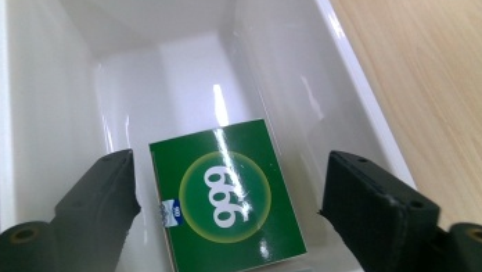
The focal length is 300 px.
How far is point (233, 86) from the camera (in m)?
0.28
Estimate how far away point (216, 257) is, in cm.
16.2
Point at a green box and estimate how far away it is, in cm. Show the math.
Location: (229, 217)
Edge pixels: (207, 131), (242, 270)
Size in pixels = √((242 - 207)² + (270 - 131)²) = 143 px
Physical size ≈ 8.1 cm
Distance = focal length · physical size / size in pixels = 300 · 8.1 / 143 = 17.0 cm
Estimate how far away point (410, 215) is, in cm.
6.6
